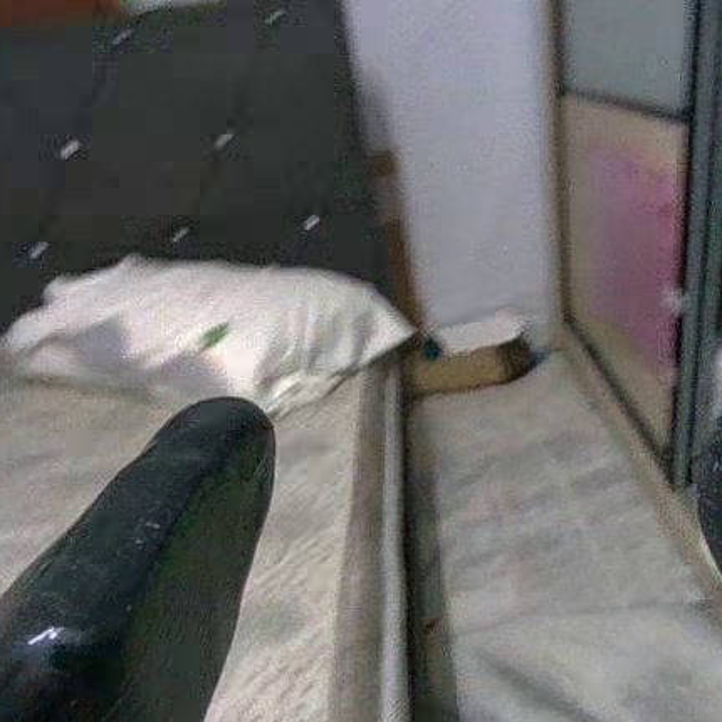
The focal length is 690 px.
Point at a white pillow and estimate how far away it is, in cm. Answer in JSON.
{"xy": [271, 336], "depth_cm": 95.1}
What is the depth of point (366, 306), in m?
1.09
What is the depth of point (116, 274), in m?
1.09
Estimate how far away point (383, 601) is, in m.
0.69
